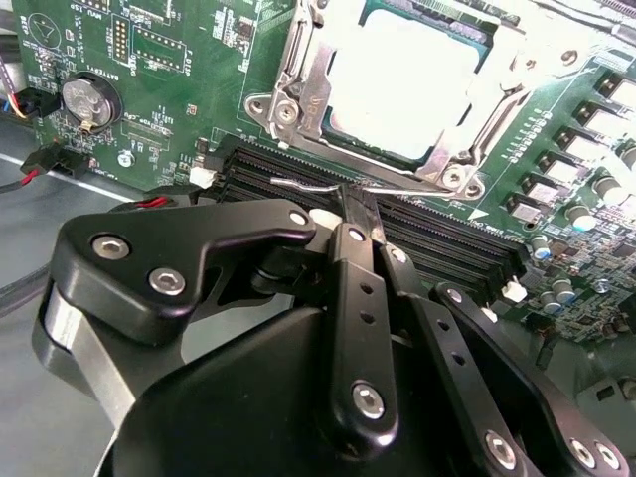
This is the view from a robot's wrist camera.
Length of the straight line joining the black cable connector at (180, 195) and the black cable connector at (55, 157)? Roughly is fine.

6 centimetres

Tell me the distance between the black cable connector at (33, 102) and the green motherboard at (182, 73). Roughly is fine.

6 centimetres

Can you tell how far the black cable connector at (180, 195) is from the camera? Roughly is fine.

16 centimetres

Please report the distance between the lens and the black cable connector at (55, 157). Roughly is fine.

17 centimetres

